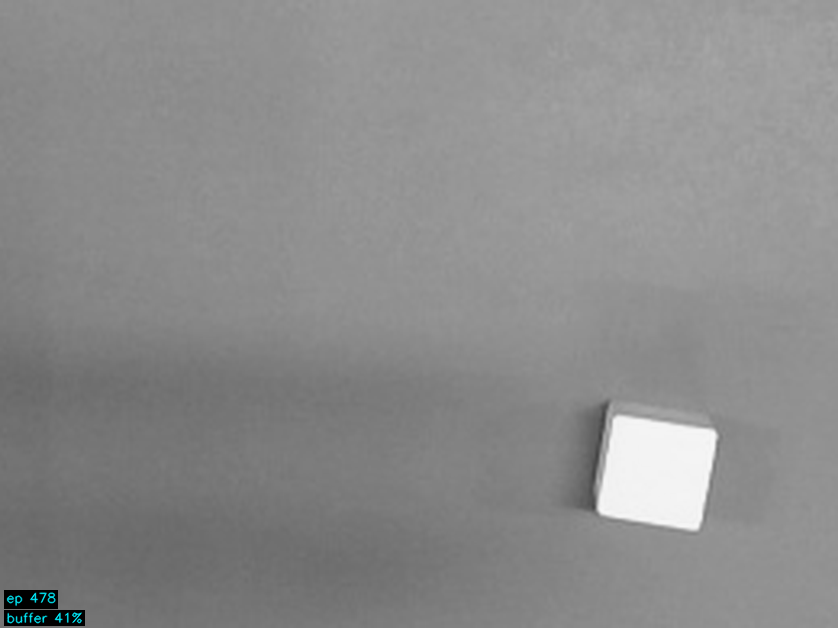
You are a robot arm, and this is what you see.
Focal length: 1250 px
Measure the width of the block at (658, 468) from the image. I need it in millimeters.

57 mm

